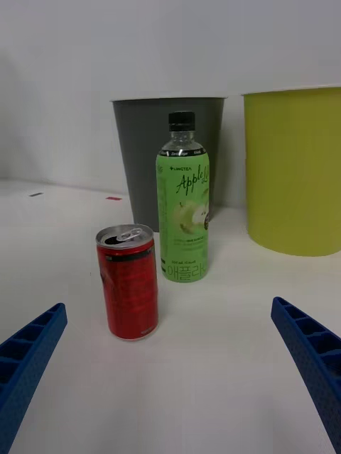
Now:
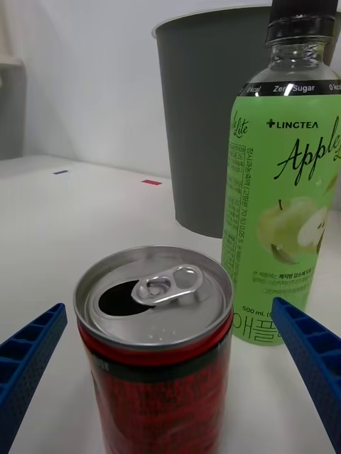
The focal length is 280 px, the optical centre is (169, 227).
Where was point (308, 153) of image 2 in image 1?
[189, 180]
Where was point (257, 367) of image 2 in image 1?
[181, 291]
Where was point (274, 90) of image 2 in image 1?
[172, 154]
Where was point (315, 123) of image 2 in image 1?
[189, 168]
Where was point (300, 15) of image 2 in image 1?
[180, 124]
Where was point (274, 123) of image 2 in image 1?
[172, 168]
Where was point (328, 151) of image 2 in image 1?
[198, 179]
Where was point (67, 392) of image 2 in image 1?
[80, 312]
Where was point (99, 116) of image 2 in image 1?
[66, 146]
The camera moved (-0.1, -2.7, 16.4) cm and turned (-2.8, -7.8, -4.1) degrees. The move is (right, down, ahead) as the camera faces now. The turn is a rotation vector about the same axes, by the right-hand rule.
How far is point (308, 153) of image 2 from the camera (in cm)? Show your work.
In image 1: (189, 180)
Lens distortion: small
With the camera's turn undone = (189, 180) rotated by (2.8, 7.8, 4.1) degrees = (232, 168)
Shift in x = 232 - 308 = -76 px
Pixels from centre = 232 - 169 = 63 px
Depth = (focal length × move right - pixels from centre × move ahead) / shift = (280 × (-0.1) - 63 × 16.4) / (-76) = (-28 - 1033.2) / (-76) = -1061.2 / (-76) = 14.0 cm
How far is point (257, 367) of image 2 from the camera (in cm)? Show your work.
In image 1: (181, 291)
Lens distortion: small
With the camera's turn undone = (181, 291) rotated by (2.8, 7.8, 4.1) degrees = (215, 280)
Shift in y = 280 - 367 = -87 px
Pixels from centre = 280 - 227 = 53 px
Depth = (focal length × move down - pixels from centre × move ahead) / shift = (280 × (-2.7) - 53 × 16.4) / (-87) = (-756 - 869.2) / (-87) = -1625.2 / (-87) = 18.7 cm
